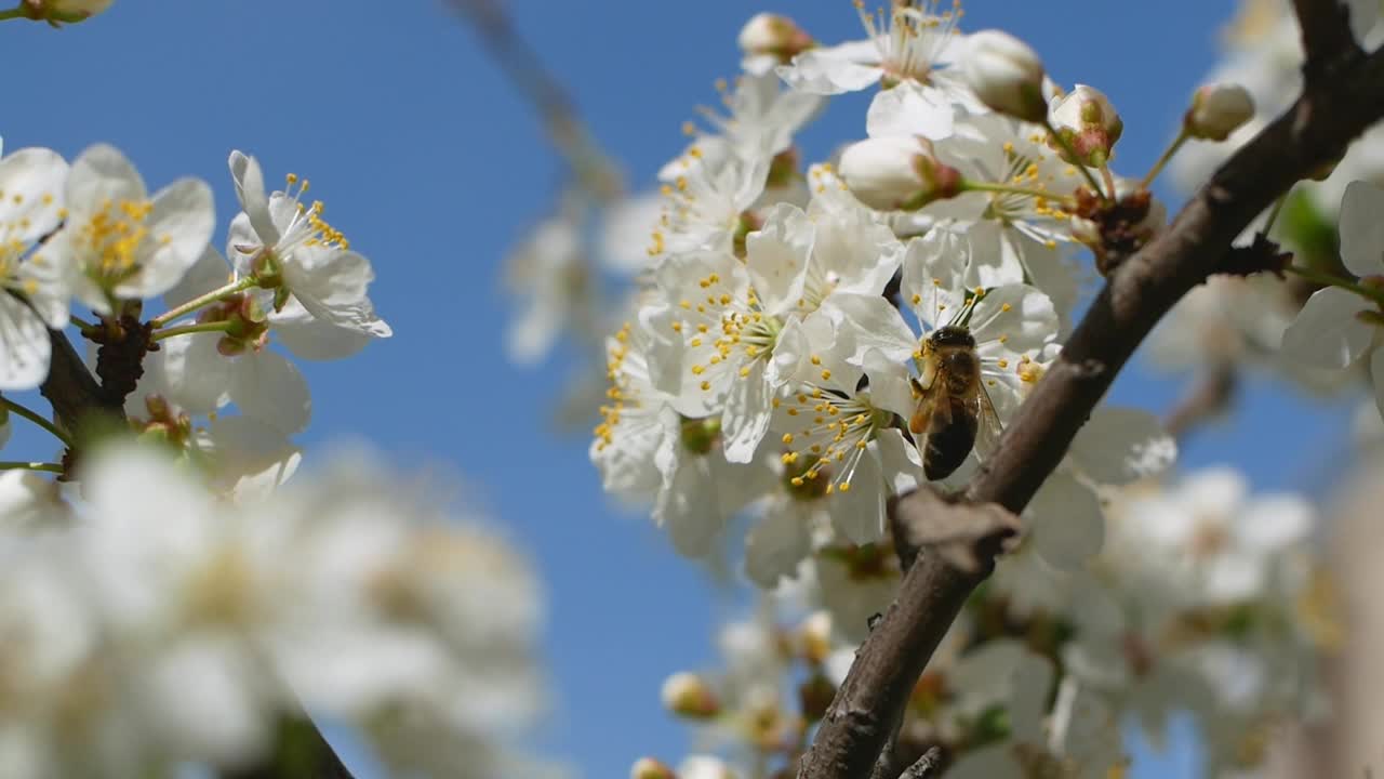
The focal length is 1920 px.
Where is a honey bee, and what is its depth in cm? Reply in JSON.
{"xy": [952, 403], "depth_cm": 16.5}
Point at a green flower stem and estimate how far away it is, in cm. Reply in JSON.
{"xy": [1009, 188], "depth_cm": 16.1}
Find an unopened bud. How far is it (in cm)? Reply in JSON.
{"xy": [897, 173], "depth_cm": 16.5}
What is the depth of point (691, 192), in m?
0.201
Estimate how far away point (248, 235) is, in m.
0.178
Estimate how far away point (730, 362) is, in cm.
18.2
